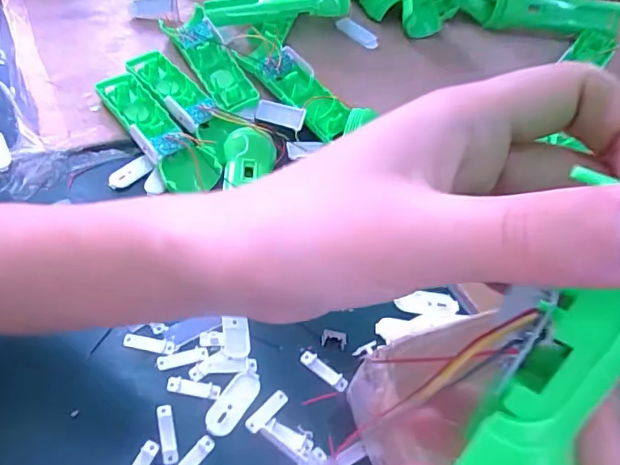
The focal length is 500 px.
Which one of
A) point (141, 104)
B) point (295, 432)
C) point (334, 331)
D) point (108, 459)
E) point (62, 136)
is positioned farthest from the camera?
point (141, 104)

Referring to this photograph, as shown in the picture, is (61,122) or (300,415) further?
(61,122)

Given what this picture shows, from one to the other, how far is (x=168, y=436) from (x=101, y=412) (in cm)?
4.9

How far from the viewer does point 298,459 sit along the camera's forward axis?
33.5cm

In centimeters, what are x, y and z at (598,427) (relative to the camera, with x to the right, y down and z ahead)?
(7.3, 5.1, 14.9)

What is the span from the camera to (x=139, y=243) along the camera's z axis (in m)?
0.167

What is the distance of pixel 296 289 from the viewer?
0.134 metres

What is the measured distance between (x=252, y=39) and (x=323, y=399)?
1.328 ft

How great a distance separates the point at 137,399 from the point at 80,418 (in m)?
0.040

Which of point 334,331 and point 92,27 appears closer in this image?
point 334,331

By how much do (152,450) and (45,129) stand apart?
1.024ft

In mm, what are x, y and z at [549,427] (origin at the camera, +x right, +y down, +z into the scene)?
(52, 44, 126)

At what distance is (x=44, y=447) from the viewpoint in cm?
30.1

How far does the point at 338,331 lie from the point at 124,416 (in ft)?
0.553

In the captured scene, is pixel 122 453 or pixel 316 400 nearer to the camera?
pixel 122 453

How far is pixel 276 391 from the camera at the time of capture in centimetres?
35.5

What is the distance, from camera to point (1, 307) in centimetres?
23.6

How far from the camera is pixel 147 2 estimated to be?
0.582 metres

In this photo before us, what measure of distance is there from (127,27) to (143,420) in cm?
45.2

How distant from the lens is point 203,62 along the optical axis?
527 mm

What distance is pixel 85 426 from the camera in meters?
0.315

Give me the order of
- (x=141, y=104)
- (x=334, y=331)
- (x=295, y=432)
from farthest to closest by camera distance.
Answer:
(x=141, y=104), (x=334, y=331), (x=295, y=432)

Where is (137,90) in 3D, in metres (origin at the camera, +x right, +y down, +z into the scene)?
(-0.176, -0.143, 0.483)
